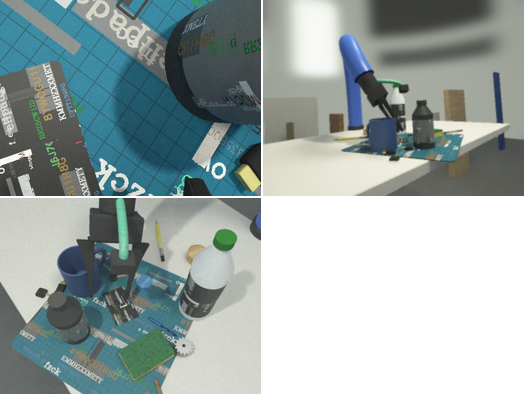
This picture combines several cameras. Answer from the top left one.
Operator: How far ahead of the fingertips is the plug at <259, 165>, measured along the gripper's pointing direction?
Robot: 3.9cm.
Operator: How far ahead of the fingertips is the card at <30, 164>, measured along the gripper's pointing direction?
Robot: 2.7cm.
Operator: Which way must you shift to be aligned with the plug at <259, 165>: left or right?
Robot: My answer: right.
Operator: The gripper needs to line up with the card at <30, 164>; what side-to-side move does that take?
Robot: Something like 2.7cm to the left.
